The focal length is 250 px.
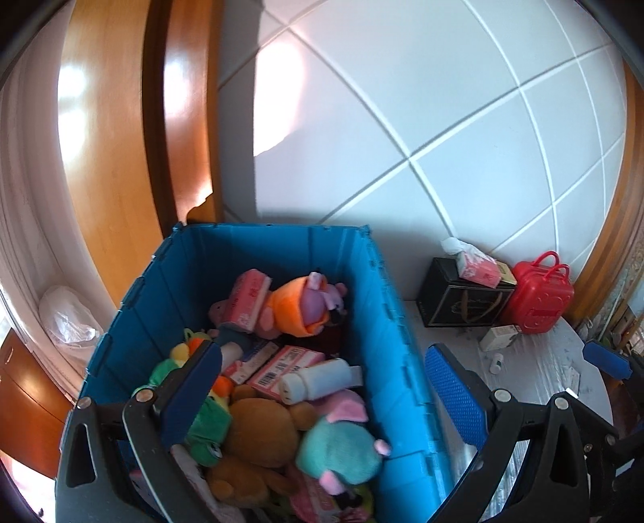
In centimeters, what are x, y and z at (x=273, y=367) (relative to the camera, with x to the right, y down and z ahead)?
(-8.0, 16.0, 38.9)

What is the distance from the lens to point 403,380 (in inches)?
9.70

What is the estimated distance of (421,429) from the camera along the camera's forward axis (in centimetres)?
19.3

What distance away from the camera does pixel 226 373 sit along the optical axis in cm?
38.7

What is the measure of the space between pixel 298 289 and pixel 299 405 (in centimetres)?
20.3

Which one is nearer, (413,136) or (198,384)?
(198,384)

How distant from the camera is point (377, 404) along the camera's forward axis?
30.2cm

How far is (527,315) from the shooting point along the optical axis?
573 millimetres

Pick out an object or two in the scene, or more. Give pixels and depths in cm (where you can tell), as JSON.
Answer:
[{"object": "red toy suitcase", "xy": [539, 301]}, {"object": "white bottle", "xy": [318, 379], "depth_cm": 32.4}, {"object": "tiny bottle", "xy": [496, 361], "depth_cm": 54.3}, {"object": "small white box", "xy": [496, 338], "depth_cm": 57.1}, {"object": "orange-hooded plush", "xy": [310, 305], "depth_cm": 43.3}, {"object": "black box", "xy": [459, 305], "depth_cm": 61.7}]

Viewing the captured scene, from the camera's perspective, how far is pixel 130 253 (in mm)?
468

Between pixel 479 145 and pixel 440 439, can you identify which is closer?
pixel 440 439

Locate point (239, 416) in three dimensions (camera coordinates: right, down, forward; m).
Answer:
(-0.108, 0.193, 0.276)

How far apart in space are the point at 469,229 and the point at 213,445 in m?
0.772

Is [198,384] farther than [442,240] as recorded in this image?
No

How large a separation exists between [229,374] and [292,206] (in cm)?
40.6

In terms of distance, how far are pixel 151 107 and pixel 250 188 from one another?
1.024ft

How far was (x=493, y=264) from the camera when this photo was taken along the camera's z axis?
0.552 m

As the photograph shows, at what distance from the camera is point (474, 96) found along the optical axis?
39.4cm
